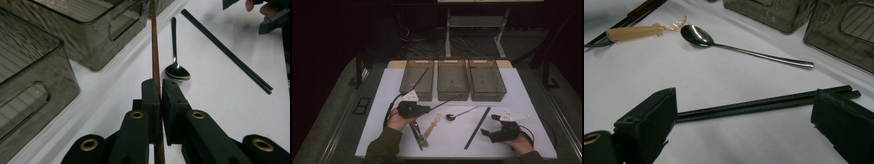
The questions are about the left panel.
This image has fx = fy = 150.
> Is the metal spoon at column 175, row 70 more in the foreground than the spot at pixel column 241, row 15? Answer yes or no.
yes
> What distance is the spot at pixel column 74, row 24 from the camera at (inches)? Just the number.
5.9
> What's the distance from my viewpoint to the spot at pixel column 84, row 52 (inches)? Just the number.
7.2
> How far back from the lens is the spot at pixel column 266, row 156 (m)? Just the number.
0.050
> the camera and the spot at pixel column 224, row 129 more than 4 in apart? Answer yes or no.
yes
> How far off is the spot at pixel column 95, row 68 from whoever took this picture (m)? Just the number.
0.203
